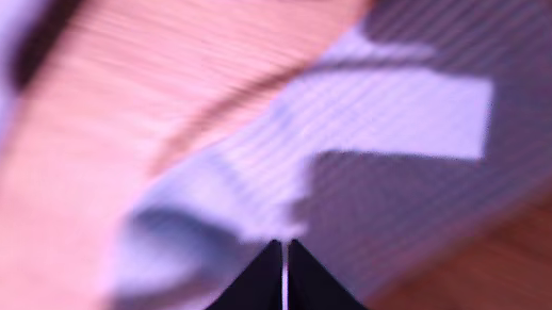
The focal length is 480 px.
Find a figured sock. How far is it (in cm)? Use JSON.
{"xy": [463, 98], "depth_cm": 13.9}
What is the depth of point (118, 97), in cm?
15.3
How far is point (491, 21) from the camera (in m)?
0.134
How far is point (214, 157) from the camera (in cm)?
15.2
